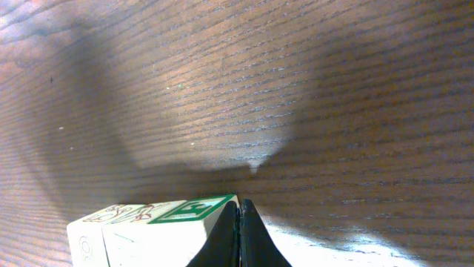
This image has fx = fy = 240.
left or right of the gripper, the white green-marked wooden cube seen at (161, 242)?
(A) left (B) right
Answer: (A)
